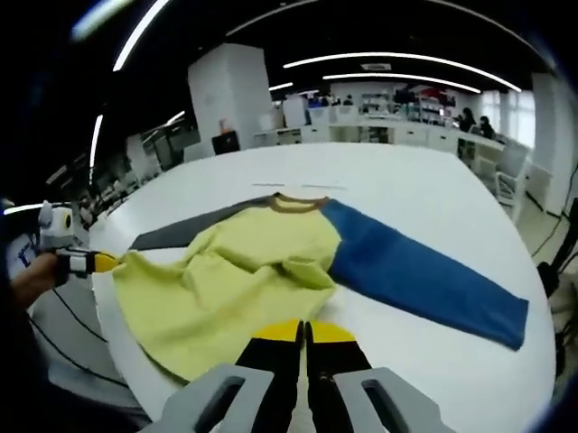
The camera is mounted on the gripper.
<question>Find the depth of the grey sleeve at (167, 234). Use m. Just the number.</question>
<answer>0.406</answer>
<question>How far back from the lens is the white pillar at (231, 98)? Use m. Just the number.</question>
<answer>2.175</answer>
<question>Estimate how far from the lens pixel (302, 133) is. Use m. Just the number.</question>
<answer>2.227</answer>
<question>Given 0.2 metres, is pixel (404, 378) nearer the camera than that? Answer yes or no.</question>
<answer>Yes</answer>
